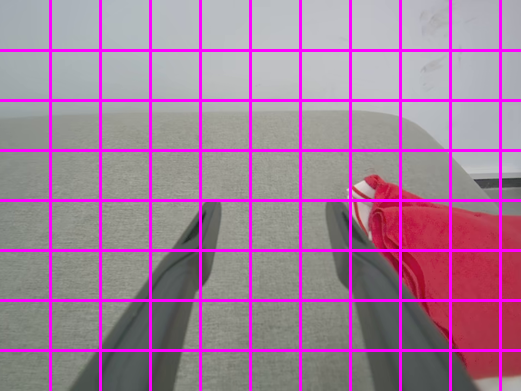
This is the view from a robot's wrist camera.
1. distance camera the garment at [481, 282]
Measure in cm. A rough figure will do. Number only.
18
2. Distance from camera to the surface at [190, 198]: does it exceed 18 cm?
Yep
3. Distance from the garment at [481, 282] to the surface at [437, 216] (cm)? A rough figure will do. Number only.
6
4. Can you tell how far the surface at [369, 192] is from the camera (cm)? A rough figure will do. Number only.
24
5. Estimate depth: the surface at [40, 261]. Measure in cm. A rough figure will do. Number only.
22
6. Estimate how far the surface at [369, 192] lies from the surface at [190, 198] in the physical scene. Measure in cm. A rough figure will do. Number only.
17
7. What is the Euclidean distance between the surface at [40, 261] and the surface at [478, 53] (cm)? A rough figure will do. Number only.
79
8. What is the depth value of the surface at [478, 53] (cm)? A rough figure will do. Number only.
52
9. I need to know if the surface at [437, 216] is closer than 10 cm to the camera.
Nope
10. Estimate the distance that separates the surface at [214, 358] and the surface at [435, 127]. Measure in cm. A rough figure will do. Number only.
71
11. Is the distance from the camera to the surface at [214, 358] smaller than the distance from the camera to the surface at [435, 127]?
Yep
